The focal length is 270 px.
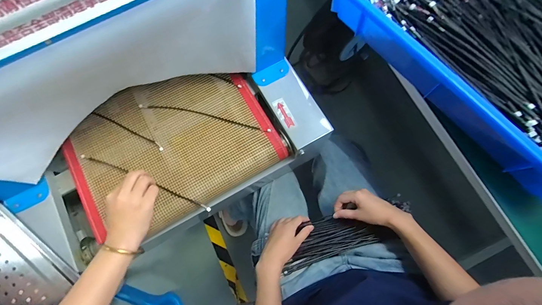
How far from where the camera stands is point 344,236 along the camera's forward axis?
1.866ft

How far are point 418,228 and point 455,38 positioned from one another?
316 millimetres

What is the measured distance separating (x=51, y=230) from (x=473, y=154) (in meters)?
0.722

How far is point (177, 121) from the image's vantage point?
56.4cm

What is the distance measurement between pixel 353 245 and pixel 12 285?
626 mm

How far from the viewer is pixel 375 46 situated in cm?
43.4

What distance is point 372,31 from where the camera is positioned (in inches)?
16.02

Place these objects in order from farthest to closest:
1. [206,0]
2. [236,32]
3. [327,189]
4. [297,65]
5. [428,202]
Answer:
[297,65], [428,202], [327,189], [236,32], [206,0]

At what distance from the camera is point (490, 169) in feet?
1.343

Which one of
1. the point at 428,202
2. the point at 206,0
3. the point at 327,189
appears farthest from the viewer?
the point at 428,202

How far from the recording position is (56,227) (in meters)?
0.501

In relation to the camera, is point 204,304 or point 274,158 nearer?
point 274,158

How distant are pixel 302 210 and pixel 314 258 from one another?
12.7cm

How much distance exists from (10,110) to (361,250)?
2.123 ft

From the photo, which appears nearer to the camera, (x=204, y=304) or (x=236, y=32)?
(x=236, y=32)

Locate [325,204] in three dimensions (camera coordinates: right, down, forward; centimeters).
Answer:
(13.0, 12.4, 65.6)

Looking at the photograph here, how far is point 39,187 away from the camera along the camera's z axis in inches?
20.15

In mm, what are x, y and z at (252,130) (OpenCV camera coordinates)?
(-37, -44, 549)

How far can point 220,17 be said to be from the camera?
1.378ft

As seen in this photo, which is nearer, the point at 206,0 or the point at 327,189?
the point at 206,0

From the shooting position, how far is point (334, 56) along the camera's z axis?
1.067 meters

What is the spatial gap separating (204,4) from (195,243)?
885 mm

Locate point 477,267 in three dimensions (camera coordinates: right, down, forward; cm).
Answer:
(69.1, 38.4, 91.7)
